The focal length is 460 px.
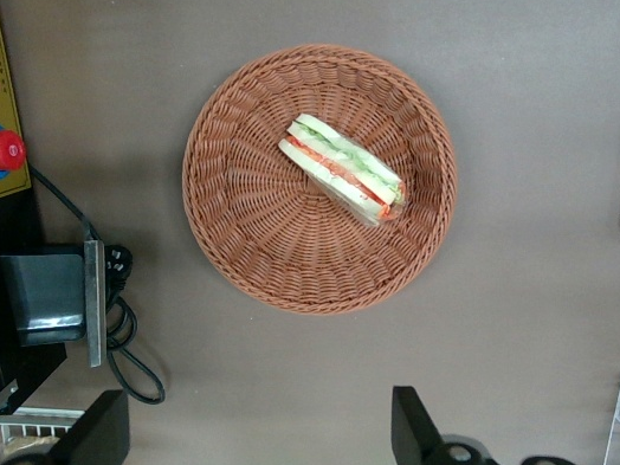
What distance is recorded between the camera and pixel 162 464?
670 mm

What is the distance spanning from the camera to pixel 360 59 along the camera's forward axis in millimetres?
447

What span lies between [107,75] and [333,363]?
445mm

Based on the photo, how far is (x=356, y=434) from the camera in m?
0.645

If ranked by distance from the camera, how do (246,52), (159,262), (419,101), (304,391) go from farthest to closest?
(304,391) → (159,262) → (246,52) → (419,101)

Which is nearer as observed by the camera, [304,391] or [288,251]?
[288,251]

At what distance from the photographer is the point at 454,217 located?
21.54 inches

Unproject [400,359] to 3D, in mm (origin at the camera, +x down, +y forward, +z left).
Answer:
(167, 607, -120)

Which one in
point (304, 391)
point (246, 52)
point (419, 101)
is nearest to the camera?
point (419, 101)

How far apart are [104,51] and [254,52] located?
0.166 metres

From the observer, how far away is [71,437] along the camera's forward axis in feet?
0.384

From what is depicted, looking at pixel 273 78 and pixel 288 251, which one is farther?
pixel 288 251

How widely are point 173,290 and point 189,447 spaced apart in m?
0.242

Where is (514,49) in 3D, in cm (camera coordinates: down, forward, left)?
(-20.2, 48.9, -22.5)

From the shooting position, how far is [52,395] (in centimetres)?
64.2

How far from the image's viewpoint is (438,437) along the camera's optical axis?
0.380ft

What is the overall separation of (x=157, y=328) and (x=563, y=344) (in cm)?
53.1

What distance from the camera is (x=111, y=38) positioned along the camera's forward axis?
19.71 inches

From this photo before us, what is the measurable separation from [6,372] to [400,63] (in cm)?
52.7

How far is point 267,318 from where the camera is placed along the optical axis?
595mm

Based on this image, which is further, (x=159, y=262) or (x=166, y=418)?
(x=166, y=418)

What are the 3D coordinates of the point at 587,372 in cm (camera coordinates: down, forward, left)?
(18.7, 60.4, -37.1)

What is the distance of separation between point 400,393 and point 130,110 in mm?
484
